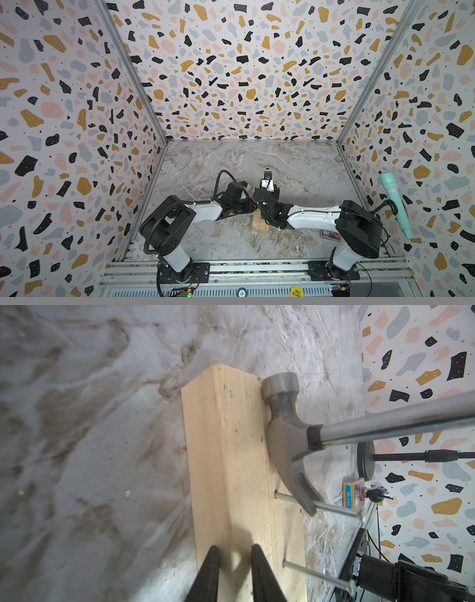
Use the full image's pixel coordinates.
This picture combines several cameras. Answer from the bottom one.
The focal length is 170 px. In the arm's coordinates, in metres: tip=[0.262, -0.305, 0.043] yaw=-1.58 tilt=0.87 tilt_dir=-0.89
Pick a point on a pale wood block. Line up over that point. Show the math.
Pale wood block: pixel (231, 459)
Spot straight below the gripper: (234, 553)
Offset right in the picture ~ -0.007 m
Offset up in the picture ~ 0.050 m
Picture right, in the arm's axes = (cos(yaw), sin(yaw)) = (cos(-1.58), sin(-1.58)) = (-0.009, -1.000)
Picture up, in the arm's axes = (-sin(yaw), cos(yaw)) = (1.000, -0.009)
Move = offset right * picture right + offset up * picture up = -0.007 * (-0.009, -1.000) + 0.050 * (1.000, -0.009) = (0.050, 0.007) m
Target = tip + move = (0.262, -0.305) + (0.050, 0.007) = (0.312, -0.298) m
Length of the move = sqrt(0.050**2 + 0.007**2) = 0.050 m
Already lined up (within 0.02 m)? 0.050 >= 0.02, so no
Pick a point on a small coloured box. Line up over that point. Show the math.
Small coloured box: pixel (353, 492)
Spot straight below the gripper: (234, 553)
Offset right in the picture ~ 0.321 m
Offset up in the picture ~ -0.002 m
Picture right, in the arm's axes = (cos(yaw), sin(yaw)) = (cos(-1.58), sin(-1.58)) = (-0.009, -1.000)
Picture up, in the arm's axes = (-sin(yaw), cos(yaw)) = (1.000, -0.009)
Move = offset right * picture right + offset up * picture up = 0.321 * (-0.009, -1.000) + (-0.002) * (1.000, -0.009) = (-0.005, -0.321) m
Target = tip + move = (0.262, -0.305) + (-0.005, -0.321) = (0.257, -0.626) m
Length of the move = sqrt((-0.005)**2 + (-0.321)**2) = 0.321 m
Already lined up (within 0.02 m)? 0.321 >= 0.02, so no
